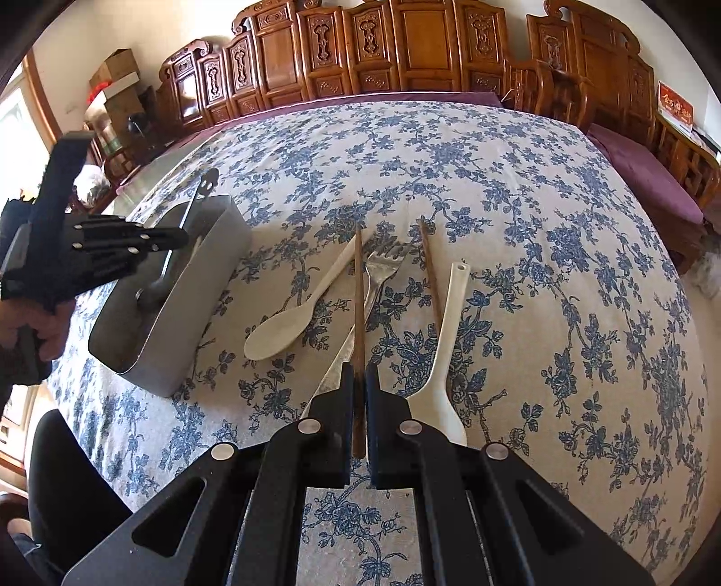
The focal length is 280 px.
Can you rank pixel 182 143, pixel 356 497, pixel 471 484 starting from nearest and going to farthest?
pixel 471 484, pixel 356 497, pixel 182 143

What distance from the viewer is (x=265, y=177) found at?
361mm

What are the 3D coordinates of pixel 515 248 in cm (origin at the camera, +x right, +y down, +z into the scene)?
(14.3, -5.1, 22.1)

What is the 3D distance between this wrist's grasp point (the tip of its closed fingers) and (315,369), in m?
0.069

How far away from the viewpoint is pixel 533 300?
18.9 centimetres

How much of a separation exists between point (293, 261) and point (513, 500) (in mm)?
247

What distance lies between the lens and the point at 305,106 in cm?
97.9

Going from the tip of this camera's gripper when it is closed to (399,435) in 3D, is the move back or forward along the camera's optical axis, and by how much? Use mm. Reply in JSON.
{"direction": "back", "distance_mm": 55}

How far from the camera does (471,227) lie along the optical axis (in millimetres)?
243

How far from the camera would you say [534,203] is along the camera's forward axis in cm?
25.2

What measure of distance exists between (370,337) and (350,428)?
0.393ft

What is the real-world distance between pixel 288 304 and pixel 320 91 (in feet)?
4.244

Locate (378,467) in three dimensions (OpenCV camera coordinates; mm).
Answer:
(5, 44, 65)

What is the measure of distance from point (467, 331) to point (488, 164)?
0.255 meters

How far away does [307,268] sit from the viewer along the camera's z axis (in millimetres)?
246

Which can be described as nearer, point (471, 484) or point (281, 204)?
point (471, 484)

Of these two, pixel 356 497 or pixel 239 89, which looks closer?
pixel 356 497

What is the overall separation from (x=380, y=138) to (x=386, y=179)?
0.452ft

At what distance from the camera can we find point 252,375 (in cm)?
19.5

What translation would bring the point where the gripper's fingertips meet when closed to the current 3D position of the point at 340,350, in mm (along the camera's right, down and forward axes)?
(-14, -4, 64)

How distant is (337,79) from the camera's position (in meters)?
0.963

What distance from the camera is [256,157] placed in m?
0.434

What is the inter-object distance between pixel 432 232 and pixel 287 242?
143 millimetres

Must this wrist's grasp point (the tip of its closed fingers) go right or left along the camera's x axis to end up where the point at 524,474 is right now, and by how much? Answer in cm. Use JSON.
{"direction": "right", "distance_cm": 4.3}

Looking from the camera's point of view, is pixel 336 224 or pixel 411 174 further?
pixel 411 174

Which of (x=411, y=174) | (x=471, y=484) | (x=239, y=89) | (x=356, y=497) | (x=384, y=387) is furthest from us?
(x=239, y=89)

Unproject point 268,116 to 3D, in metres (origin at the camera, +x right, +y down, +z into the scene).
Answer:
(-0.416, -0.867, 1.016)
